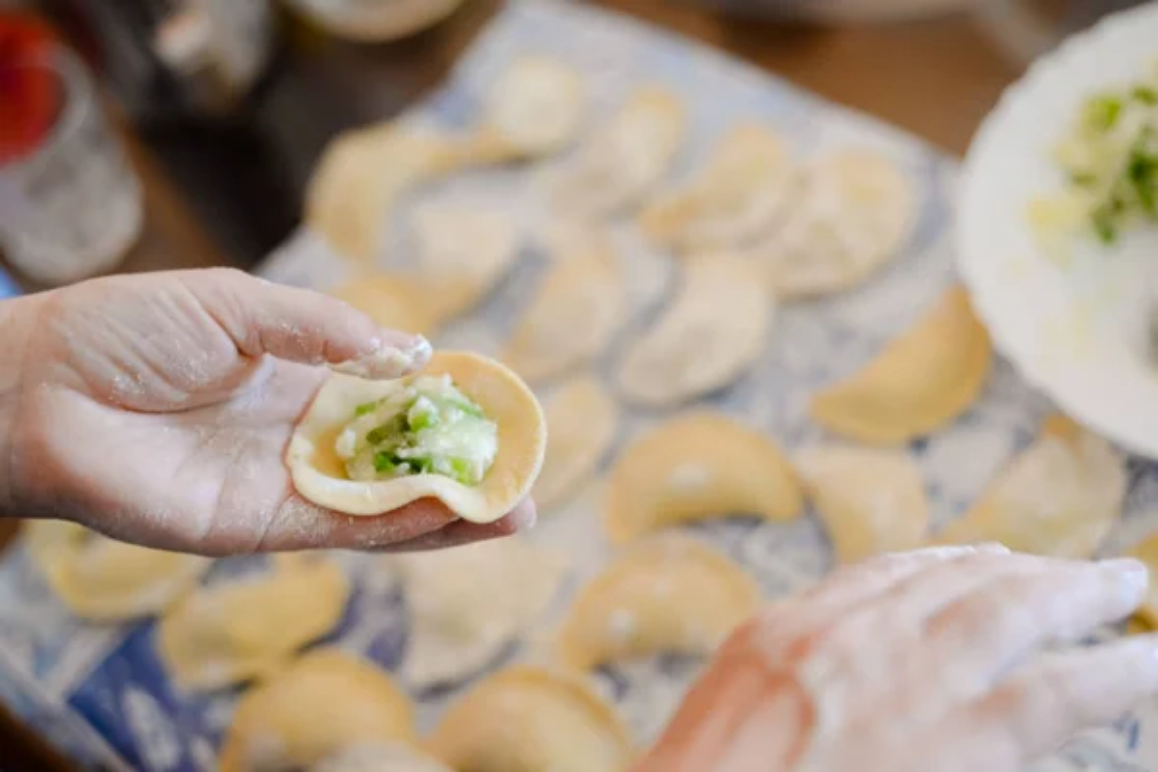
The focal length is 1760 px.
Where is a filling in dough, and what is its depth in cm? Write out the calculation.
Location: (419, 435)
Edges: (336, 441), (496, 429)
Span in pixels = sqrt((496 - 336)^2 + (441 - 429)^2) = 160 px
True span: about 4.6 cm
Distance = focal length * true span / span in pixels = 1760 * 4.6 / 160 = 50.6 cm
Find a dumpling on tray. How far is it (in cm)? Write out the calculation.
Location: (657, 605)
Edges: (558, 637), (751, 578)
Span in pixels = sqrt((751 - 558)^2 + (637 - 578)^2) = 202 px
True span: about 6.8 cm
Distance = focal length * true span / span in pixels = 1760 * 6.8 / 202 = 59.2 cm
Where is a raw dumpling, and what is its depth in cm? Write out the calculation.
Location: (437, 460)
Edges: (286, 452), (545, 429)
Span in pixels = sqrt((545 - 286)^2 + (452 - 429)^2) = 260 px
True span: about 7.5 cm
Distance = focal length * true span / span in pixels = 1760 * 7.5 / 260 = 50.8 cm
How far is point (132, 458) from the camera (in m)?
0.480
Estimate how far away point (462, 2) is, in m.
0.792
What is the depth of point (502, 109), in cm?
73.6
